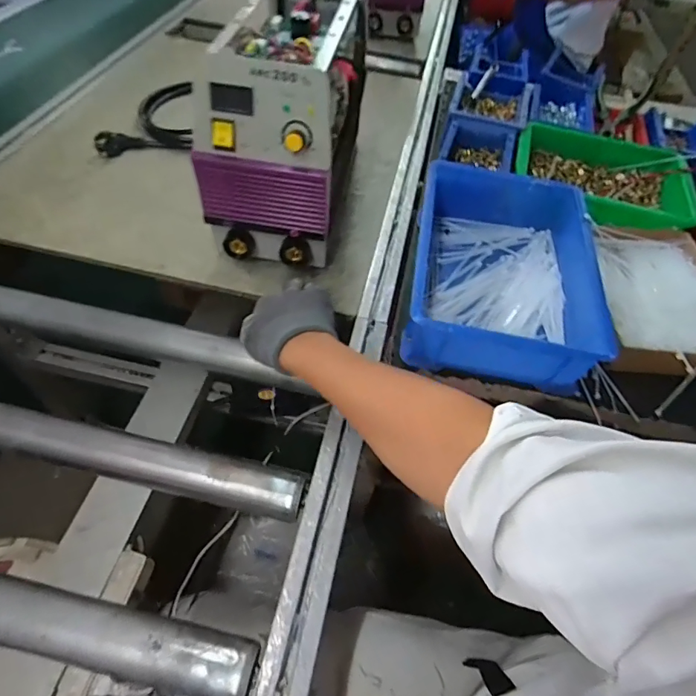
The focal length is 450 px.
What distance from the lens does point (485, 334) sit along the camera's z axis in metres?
0.454

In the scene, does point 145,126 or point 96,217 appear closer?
point 96,217

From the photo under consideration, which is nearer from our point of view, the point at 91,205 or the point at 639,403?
the point at 639,403

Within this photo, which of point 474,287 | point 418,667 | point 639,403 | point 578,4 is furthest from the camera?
point 578,4

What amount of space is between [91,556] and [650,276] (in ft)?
2.659

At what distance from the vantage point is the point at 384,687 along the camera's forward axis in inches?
17.71

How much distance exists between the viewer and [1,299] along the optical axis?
555 millimetres

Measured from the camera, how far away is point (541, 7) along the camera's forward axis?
113.9 cm

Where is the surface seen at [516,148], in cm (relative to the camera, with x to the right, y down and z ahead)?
(25.0, -29.6, 67.1)

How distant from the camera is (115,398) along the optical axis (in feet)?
3.592

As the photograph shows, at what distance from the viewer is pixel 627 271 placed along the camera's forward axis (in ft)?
1.961

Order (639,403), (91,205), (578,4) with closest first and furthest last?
(639,403)
(91,205)
(578,4)

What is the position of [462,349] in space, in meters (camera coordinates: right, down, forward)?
(0.121, 0.002, 0.479)

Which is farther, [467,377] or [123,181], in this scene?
[123,181]

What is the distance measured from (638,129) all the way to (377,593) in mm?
1050

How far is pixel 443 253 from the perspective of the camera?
62.1 centimetres

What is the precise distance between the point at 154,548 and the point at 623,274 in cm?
98.5

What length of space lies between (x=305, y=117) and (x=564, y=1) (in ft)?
3.381

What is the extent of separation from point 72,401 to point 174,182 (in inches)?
24.74

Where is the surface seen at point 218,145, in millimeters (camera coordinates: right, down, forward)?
(-137, -214, 478)

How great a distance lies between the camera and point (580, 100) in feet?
2.644

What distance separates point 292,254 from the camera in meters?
0.572

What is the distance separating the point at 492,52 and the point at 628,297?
3.596ft
